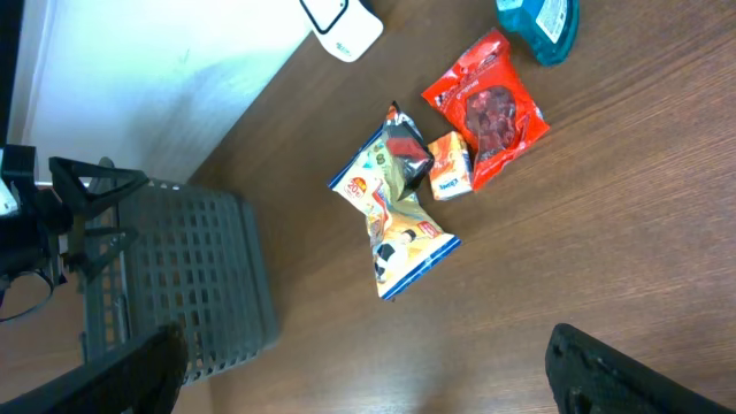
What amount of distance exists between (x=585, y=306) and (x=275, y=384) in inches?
23.94

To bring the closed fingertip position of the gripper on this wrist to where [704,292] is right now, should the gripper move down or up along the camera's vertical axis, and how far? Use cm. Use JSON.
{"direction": "down", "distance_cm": 3.9}

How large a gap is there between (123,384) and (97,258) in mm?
434

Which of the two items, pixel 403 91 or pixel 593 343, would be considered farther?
pixel 403 91

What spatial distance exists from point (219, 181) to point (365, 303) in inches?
22.47

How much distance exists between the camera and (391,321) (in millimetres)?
551

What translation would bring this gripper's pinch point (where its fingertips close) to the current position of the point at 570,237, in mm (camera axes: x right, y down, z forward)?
(217, -2, 295)

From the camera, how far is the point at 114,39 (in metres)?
0.624

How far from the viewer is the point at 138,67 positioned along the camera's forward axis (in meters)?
0.689

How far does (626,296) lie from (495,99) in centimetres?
23.8

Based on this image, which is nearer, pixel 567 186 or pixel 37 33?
pixel 567 186

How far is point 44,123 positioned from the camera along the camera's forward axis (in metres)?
0.767

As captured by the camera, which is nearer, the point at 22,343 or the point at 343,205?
the point at 343,205

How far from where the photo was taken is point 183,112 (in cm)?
83.9

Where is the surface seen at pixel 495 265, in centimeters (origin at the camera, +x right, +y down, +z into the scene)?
(15.6, 7.1, 44.7)

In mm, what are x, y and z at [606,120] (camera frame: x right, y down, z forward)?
(243, -86, 372)

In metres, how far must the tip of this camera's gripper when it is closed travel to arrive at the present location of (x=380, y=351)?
0.505

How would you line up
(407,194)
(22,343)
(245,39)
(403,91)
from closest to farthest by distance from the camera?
(407,194) → (403,91) → (245,39) → (22,343)

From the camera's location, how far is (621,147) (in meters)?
0.362

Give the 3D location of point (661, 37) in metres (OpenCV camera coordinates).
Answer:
(0.276, -0.157, 0.344)

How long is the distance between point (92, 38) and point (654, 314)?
2.816ft

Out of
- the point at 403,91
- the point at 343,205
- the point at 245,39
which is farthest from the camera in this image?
the point at 245,39

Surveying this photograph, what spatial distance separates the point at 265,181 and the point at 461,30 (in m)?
0.498

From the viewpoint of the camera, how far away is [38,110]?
28.80 inches

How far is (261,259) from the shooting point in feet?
2.609

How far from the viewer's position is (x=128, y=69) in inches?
27.16

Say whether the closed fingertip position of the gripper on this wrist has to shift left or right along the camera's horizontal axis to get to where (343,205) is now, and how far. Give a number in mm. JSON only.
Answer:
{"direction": "left", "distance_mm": 36}
